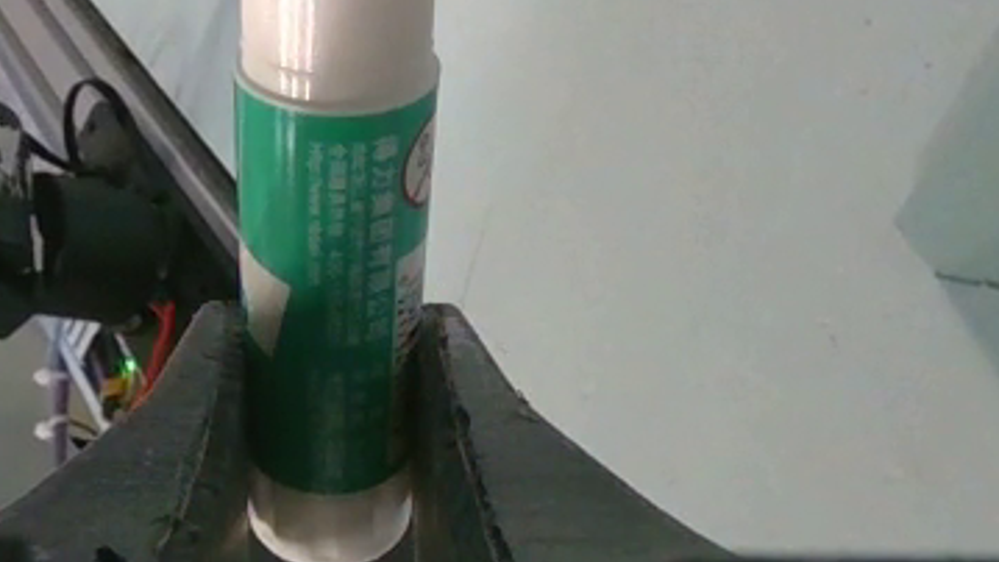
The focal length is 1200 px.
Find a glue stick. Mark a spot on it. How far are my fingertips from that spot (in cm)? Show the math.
Where the fingertips would meet: pixel (336, 332), depth: about 14.9 cm
Glue stick: pixel (335, 98), depth: about 10.7 cm
Forward = object depth - fingertip depth = 10.7 - 14.9 = -4.2 cm
Right of the fingertips: about 0.0 cm
Down from the fingertips: about -2.6 cm
Total distance = sqrt(forward^2 + right^2 + down^2) = sqrt((-4.2)^2 + 0.0^2 + (-2.6)^2) = 4.9 cm
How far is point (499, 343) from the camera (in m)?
0.40
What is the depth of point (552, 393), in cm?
37.9
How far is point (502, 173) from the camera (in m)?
0.41
